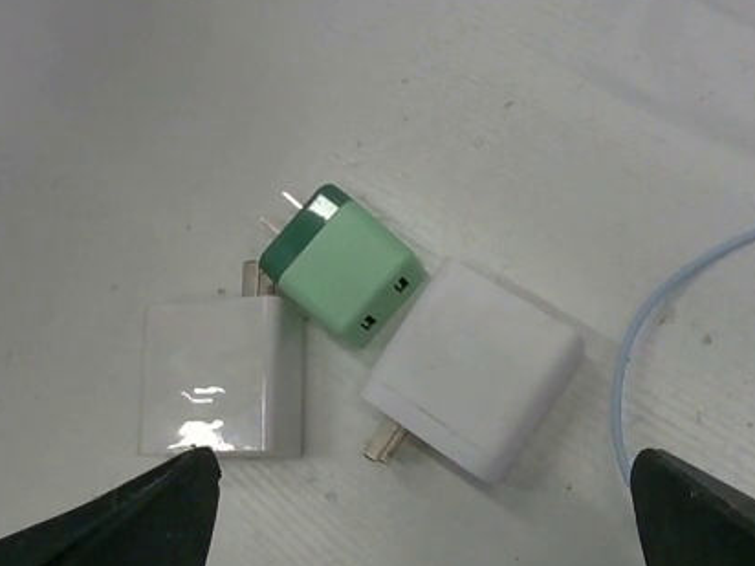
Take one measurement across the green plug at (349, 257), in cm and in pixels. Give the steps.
Actual span ≈ 3.9 cm
Edge pixels: (304, 310), (379, 224)
Span in the image = sqrt((379 - 304)^2 + (310 - 224)^2) = 114 px
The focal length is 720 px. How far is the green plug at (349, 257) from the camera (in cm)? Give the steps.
Depth = focal length * actual span / span in the image = 720 * 3.9 / 114 = 24.6 cm
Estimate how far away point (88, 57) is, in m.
0.326
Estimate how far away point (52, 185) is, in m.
0.318
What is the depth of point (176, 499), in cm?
12.7
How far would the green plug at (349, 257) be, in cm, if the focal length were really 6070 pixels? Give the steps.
Depth = focal length * actual span / span in the image = 6070 * 3.9 / 114 = 207.7 cm
